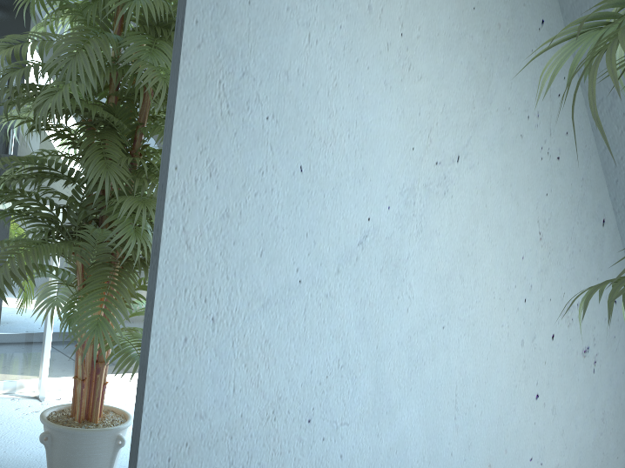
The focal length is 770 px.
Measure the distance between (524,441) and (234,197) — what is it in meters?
1.15

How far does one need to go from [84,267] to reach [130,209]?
125 millimetres

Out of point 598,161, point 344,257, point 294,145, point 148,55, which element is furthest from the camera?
point 598,161

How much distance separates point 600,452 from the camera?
232 centimetres

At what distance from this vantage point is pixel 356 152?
160cm

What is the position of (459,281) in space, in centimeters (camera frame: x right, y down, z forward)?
(35, 11, 185)

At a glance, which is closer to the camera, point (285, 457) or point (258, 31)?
point (258, 31)

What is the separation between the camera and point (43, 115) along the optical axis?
1.21 metres

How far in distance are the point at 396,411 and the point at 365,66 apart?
77 cm

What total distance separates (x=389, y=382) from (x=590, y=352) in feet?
2.63

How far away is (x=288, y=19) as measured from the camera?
4.80 feet

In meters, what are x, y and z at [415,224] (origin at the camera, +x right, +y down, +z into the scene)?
(0.23, -0.02, 1.73)

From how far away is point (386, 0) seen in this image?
1.61 metres

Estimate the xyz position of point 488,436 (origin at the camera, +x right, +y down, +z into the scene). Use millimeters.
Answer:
(449, 515, 1980)

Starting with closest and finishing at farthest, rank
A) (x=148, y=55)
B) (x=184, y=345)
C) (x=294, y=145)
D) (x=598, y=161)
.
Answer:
1. (x=148, y=55)
2. (x=184, y=345)
3. (x=294, y=145)
4. (x=598, y=161)

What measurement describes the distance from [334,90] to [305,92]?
0.24ft

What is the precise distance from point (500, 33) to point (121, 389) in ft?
3.92

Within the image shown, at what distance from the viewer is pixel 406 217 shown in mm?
1715

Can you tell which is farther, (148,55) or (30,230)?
(148,55)

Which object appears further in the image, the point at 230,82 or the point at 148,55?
the point at 230,82

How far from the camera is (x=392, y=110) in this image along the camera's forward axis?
5.42 feet

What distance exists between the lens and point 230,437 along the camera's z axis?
148 cm

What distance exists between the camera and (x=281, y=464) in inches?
61.7
